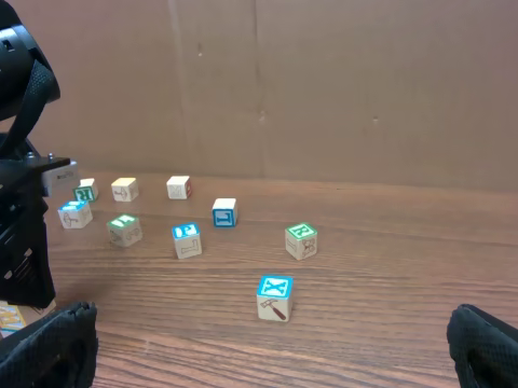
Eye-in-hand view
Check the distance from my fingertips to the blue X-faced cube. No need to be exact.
Distance is 235 mm.

